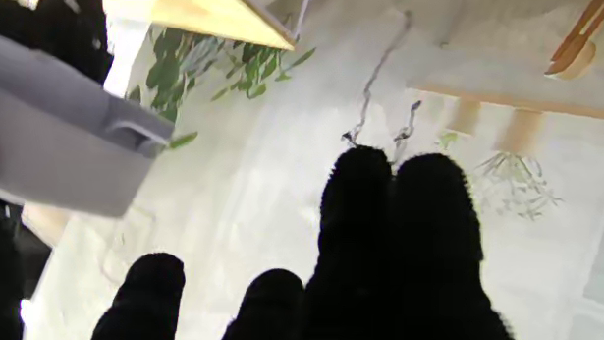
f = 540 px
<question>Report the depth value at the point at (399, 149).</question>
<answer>64 cm</answer>
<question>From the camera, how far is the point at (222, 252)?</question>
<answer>74 cm</answer>
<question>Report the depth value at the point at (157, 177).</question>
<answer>86 cm</answer>
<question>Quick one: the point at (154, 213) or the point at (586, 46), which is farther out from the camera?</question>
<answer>the point at (154, 213)</answer>
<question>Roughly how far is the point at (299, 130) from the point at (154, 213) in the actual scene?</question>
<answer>28 cm</answer>
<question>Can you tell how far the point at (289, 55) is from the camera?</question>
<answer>79 cm</answer>
